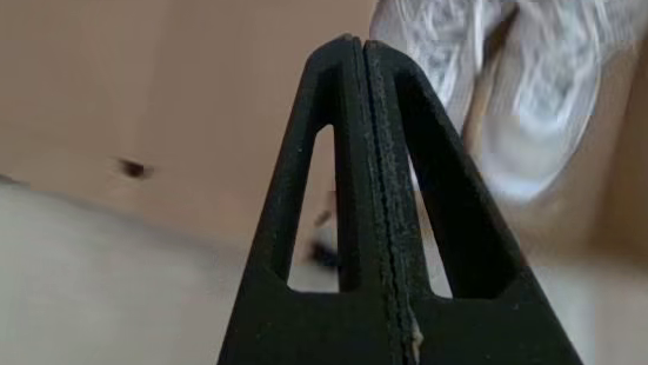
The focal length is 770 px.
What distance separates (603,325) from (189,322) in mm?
411

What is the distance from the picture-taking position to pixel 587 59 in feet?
2.10

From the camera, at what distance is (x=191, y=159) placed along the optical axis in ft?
2.00

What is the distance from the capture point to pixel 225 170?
604 millimetres

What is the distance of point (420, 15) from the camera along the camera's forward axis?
0.62 metres

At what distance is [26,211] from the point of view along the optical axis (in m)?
0.67

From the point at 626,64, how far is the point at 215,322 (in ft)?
1.52

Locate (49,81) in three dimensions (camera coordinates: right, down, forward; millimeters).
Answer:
(-230, -84, 630)

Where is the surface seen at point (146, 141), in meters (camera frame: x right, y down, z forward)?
(-0.145, -0.034, 0.621)

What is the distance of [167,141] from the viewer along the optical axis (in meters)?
0.62

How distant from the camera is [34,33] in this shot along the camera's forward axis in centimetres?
62.7

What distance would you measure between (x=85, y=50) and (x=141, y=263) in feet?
0.65

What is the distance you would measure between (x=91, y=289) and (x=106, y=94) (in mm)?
183

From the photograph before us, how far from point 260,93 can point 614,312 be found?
0.44 metres

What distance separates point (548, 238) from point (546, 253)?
0.057 feet

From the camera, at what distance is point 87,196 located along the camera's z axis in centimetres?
62.8

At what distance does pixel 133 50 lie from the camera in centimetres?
61.8

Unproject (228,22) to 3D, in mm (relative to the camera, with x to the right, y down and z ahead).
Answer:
(-76, -126, 597)
